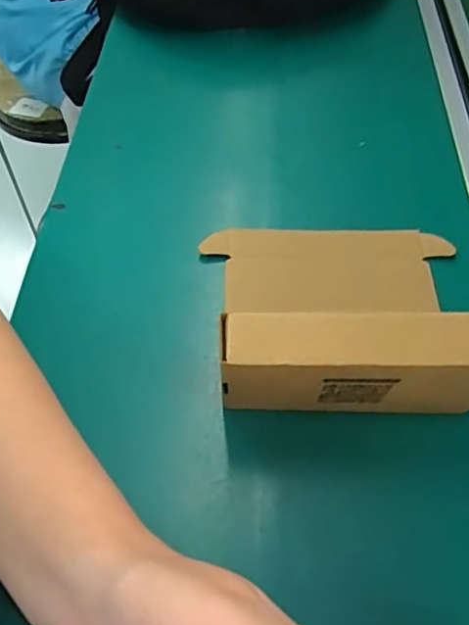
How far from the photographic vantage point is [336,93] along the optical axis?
524mm

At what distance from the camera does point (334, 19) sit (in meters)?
0.526

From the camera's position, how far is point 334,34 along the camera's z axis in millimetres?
525

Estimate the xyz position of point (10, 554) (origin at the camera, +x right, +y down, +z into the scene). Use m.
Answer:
(-0.090, 0.095, 0.231)

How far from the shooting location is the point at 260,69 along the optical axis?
513 millimetres

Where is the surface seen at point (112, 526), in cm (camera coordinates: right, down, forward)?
(-4.7, 8.0, 22.3)

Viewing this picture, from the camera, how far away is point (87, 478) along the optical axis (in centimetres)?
24.1

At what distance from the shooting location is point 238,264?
1.241 feet

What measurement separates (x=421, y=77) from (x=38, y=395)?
452mm

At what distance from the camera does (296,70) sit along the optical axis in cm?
52.0

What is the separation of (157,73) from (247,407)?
0.323 m

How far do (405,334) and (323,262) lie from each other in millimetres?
135

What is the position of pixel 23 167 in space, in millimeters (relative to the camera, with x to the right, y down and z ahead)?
(-378, -262, 973)

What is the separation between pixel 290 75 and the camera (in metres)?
0.518

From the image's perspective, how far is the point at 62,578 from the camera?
21.2cm
